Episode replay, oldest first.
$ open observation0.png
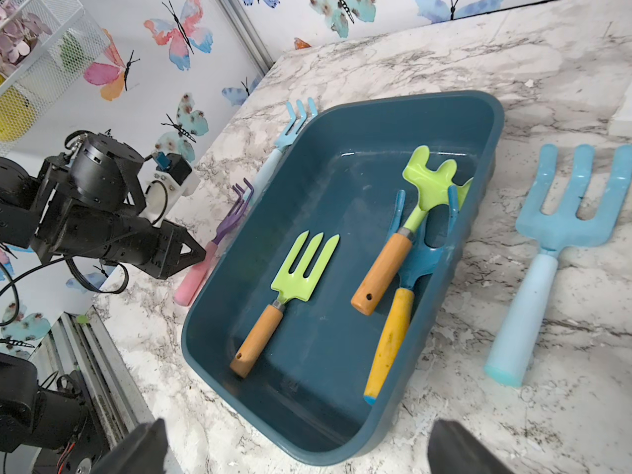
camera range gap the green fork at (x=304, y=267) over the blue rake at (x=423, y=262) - 0.07 m
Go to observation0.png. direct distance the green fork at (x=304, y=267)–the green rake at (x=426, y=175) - 0.16 m
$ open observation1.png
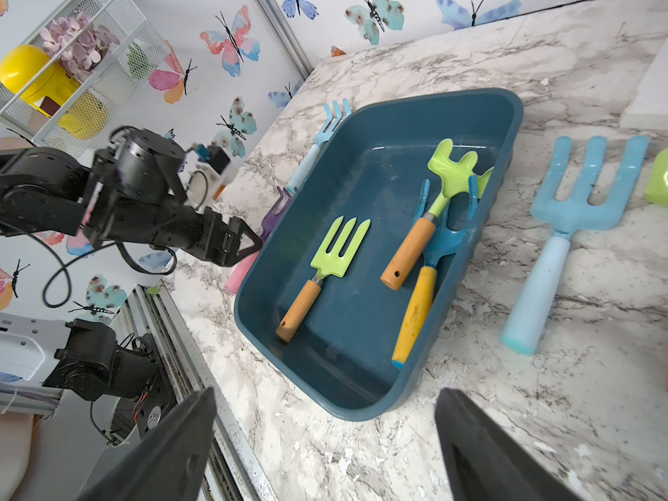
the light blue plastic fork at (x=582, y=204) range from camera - 0.28 m
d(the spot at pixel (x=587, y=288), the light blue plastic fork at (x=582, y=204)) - 0.08 m
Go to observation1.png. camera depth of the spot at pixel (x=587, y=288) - 0.25 m
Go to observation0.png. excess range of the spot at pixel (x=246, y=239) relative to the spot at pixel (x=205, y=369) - 0.10 m
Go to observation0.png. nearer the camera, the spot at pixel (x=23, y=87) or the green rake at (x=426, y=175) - the green rake at (x=426, y=175)
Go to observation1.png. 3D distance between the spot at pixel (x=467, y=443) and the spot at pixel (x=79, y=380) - 0.49 m
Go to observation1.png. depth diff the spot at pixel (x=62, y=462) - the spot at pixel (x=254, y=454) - 0.16 m
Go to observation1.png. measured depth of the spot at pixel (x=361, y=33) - 0.65 m
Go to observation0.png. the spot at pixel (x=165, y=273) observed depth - 0.39 m
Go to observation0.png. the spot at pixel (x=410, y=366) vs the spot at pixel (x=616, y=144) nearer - the spot at pixel (x=410, y=366)
